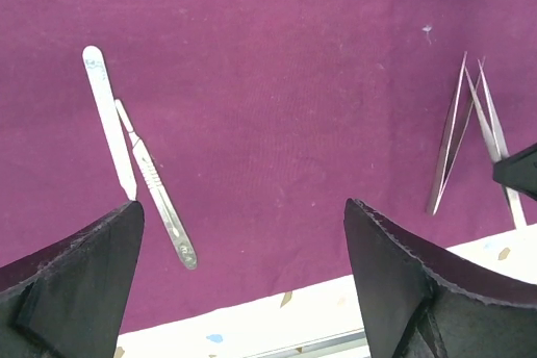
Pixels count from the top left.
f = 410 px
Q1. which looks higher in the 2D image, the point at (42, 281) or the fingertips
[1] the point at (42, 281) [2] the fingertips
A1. [2]

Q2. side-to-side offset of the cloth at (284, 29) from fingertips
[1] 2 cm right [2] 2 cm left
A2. [1]

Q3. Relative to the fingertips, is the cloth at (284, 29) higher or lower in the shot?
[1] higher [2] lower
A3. [1]

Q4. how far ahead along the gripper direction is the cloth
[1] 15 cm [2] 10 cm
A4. [1]

